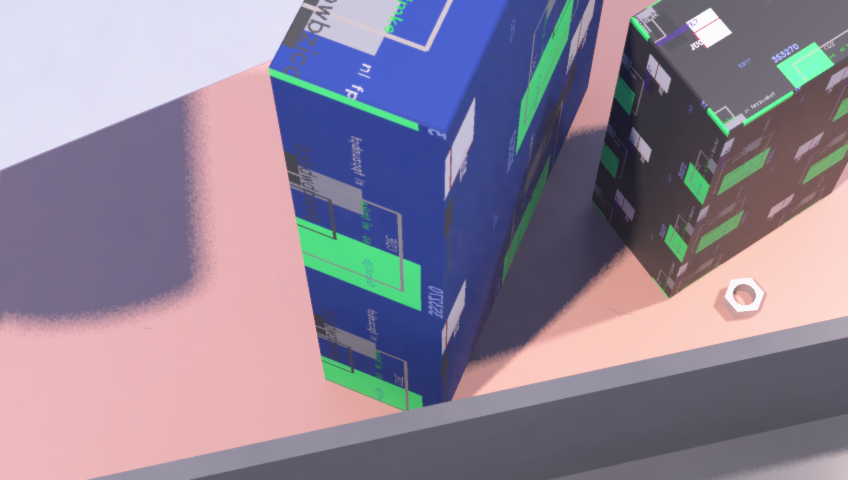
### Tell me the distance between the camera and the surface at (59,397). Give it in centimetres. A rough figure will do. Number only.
75

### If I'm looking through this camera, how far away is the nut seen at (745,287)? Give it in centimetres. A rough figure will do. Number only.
76

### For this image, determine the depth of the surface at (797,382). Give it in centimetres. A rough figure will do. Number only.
67

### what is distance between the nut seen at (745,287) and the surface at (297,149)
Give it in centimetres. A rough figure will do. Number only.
30

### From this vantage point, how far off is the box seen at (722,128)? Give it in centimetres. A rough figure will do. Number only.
61

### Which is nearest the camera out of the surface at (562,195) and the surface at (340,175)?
surface at (340,175)

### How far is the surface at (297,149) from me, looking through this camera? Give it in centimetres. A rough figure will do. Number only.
53

